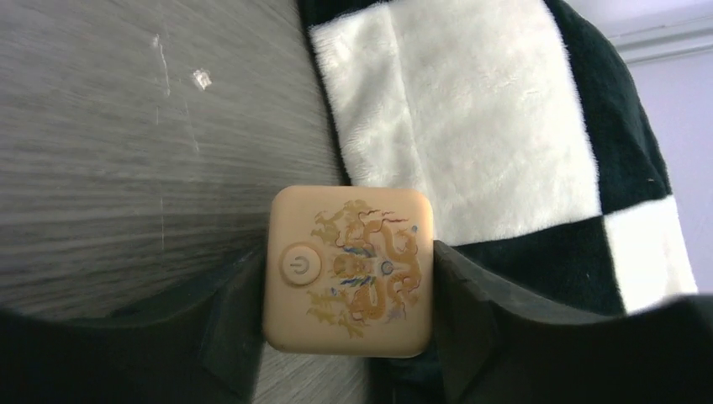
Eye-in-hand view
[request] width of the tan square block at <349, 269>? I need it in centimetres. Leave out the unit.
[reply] 5.2
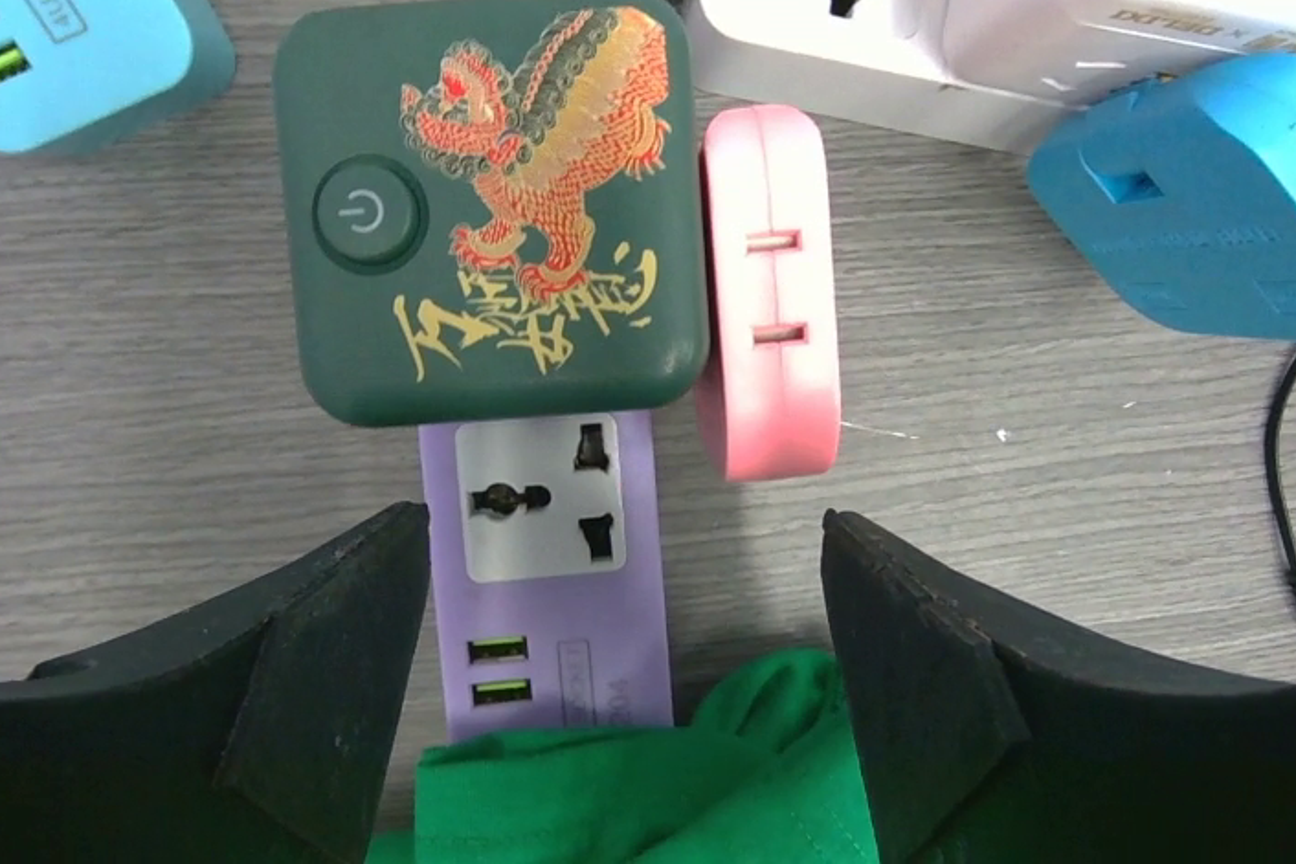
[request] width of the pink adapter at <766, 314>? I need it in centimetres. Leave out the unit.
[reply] 1.7
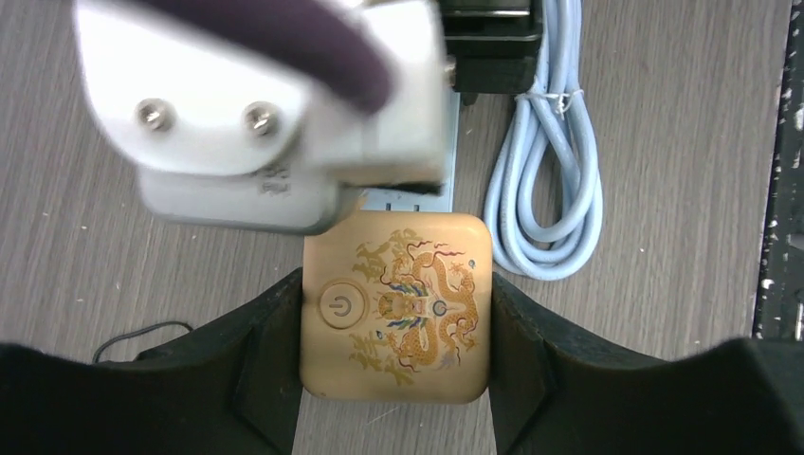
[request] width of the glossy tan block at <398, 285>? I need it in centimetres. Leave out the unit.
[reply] 5.3
